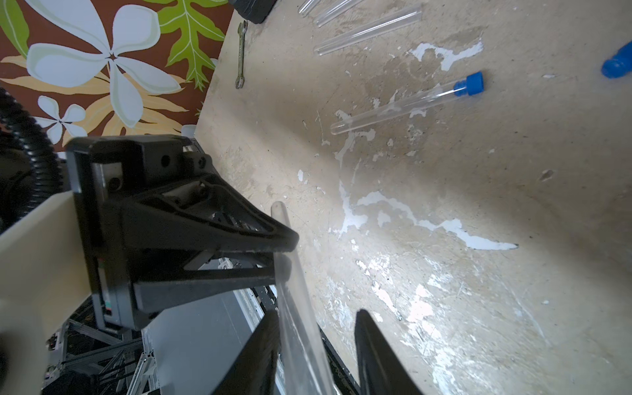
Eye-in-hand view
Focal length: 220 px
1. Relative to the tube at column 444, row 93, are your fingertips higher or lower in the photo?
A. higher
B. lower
B.
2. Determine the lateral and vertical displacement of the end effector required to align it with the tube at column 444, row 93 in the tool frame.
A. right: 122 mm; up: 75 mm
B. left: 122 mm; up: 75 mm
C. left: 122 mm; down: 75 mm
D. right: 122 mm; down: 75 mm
A.
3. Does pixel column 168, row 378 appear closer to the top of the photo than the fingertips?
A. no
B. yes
A.
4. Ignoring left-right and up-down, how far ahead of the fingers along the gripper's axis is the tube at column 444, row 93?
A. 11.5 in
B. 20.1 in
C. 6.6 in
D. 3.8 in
C.
